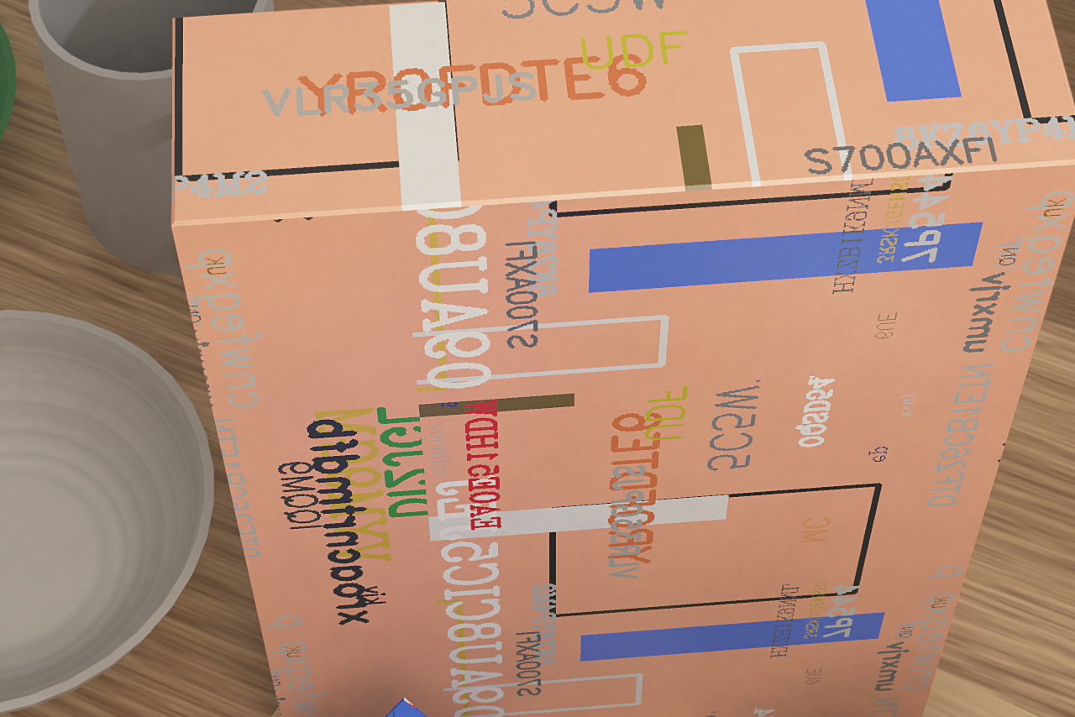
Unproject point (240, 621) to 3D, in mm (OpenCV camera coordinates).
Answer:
(-93, 82, 730)

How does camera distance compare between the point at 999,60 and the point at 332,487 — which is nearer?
the point at 999,60

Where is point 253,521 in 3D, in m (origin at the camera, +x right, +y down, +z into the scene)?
(-0.070, 0.040, 0.579)

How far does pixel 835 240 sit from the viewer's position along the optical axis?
1.645 ft

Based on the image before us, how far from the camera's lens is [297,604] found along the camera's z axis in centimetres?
61.6

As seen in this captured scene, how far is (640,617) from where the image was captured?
2.094 ft

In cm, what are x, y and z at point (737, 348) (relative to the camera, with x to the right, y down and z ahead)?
(4.6, -0.2, 53.3)

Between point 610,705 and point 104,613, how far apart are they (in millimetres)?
163

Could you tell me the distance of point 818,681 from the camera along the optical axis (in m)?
0.681

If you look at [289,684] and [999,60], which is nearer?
[999,60]

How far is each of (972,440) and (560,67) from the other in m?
0.151

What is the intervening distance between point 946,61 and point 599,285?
3.47 inches

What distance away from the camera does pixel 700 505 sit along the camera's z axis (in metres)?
0.590

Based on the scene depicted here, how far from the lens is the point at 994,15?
0.508 meters

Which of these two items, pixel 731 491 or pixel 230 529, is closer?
pixel 731 491

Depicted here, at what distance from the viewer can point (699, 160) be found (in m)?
0.486

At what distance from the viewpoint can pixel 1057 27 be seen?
6.542 feet

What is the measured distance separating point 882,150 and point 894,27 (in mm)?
35

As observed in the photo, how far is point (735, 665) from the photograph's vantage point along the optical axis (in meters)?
0.668

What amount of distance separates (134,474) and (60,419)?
33 millimetres

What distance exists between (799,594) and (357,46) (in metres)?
0.215

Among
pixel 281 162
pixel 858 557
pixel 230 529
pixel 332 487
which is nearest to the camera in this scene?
pixel 281 162

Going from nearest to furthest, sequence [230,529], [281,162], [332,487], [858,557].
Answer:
1. [281,162]
2. [332,487]
3. [858,557]
4. [230,529]
